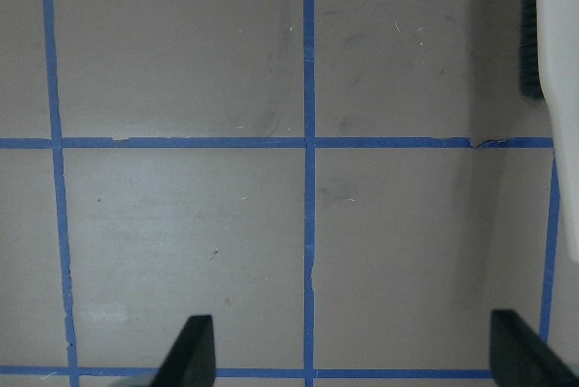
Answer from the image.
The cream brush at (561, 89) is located 12.0 in from the end effector's fingertips.
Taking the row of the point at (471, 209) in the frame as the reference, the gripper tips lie below it.
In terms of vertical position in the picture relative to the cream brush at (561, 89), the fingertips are further down.
